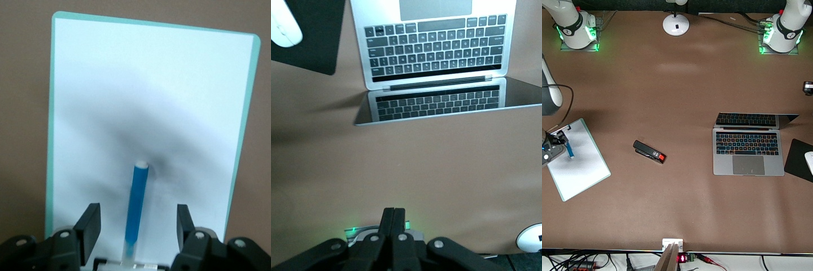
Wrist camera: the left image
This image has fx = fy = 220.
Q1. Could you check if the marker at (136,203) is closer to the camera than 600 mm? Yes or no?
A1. yes

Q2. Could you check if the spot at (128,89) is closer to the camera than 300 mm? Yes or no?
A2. yes

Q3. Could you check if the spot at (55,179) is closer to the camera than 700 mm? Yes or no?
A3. yes

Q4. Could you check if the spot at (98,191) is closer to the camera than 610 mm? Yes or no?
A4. yes

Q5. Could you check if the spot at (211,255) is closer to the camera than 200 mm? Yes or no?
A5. yes

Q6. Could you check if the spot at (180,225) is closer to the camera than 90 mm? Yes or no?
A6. no

